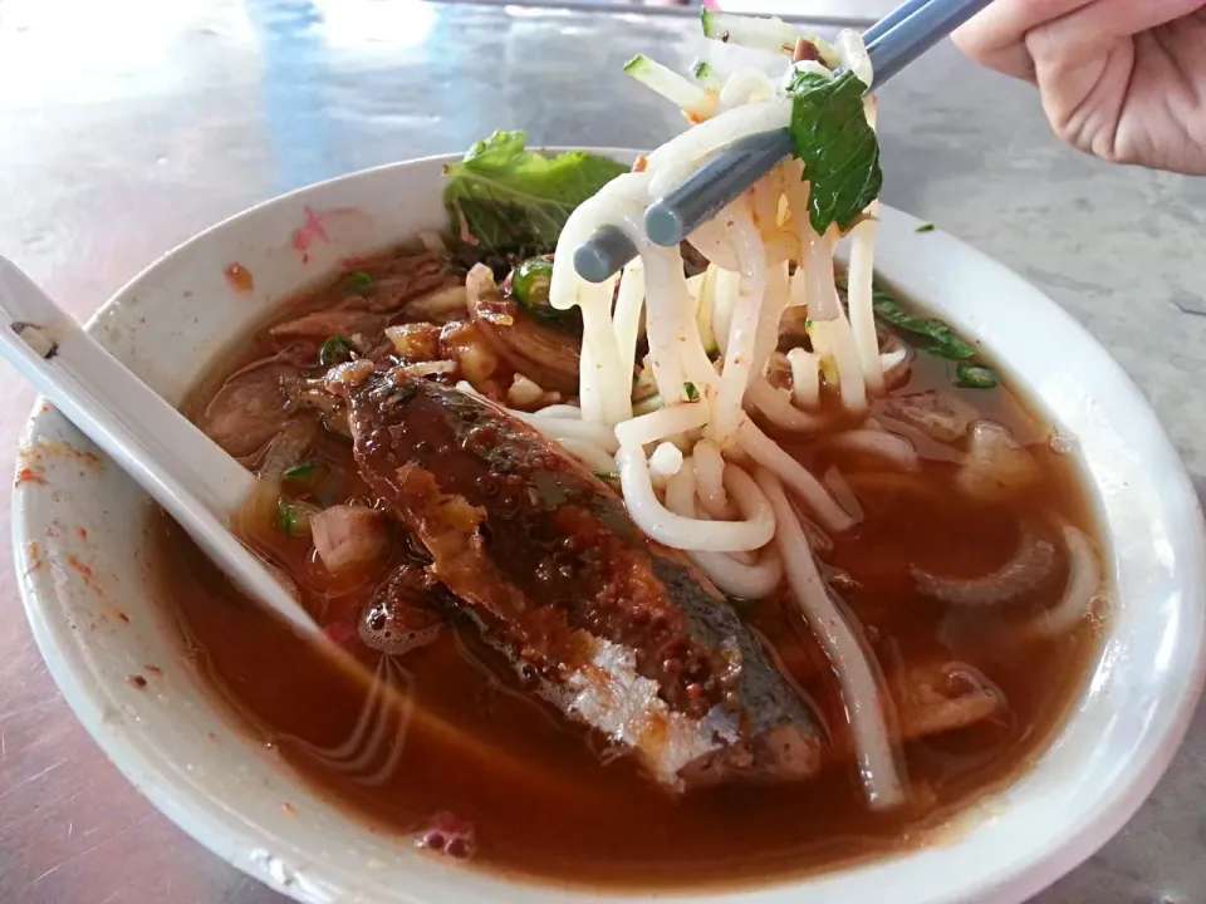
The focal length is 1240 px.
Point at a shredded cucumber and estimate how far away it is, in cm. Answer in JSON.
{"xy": [764, 35], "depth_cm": 19.8}
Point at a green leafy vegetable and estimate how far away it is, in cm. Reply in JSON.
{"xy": [519, 193], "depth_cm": 25.8}
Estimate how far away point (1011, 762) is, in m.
0.181
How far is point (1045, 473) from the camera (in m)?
0.222
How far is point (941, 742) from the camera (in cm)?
18.4
